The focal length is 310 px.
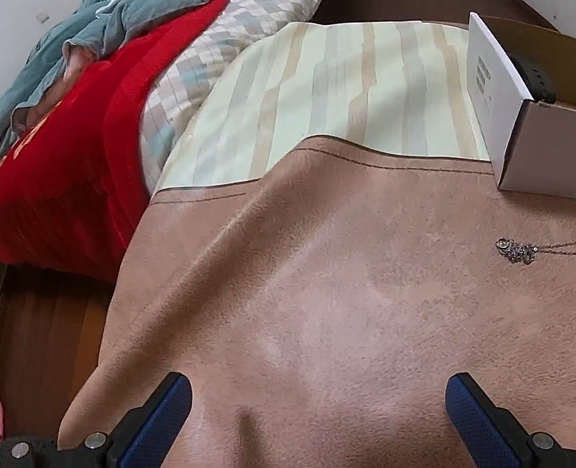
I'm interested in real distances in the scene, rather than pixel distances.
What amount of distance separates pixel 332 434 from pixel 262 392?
41 mm

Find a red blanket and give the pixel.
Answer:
(51, 158)

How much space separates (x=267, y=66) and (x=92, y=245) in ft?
1.194

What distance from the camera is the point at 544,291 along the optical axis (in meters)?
0.120

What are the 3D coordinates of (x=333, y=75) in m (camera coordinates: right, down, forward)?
(0.037, -0.144, 0.252)

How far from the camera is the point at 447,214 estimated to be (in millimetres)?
160

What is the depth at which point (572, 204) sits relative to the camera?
5.36 inches

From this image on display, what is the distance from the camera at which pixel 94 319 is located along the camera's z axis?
0.803 meters

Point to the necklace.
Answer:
(561, 248)

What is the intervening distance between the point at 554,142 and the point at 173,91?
33.0cm

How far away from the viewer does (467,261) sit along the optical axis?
0.469ft

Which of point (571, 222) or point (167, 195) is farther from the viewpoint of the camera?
point (167, 195)

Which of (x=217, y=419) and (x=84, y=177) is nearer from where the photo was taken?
(x=217, y=419)

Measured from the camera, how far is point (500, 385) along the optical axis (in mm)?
107

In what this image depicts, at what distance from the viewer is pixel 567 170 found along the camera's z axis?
12.1 centimetres

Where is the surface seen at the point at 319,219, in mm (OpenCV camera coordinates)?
(18, -8, 177)

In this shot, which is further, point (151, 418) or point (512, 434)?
point (151, 418)

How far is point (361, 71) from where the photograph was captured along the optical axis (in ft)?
0.805

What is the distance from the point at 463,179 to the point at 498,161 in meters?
0.026
